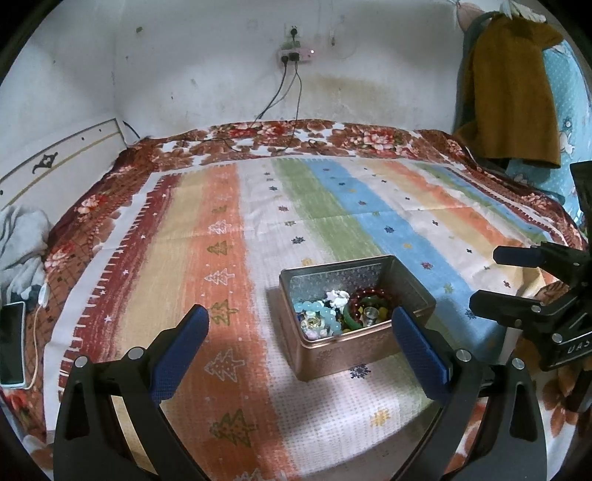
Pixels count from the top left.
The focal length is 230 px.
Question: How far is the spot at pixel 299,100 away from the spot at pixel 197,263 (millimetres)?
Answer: 1041 millimetres

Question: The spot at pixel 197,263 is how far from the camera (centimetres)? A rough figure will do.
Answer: 32 centimetres

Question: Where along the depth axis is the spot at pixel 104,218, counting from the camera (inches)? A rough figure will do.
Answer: 16 inches

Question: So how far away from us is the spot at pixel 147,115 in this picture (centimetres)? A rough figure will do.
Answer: 85 centimetres

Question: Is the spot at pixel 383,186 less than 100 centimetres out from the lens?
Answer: yes

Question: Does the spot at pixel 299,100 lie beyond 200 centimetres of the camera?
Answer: no

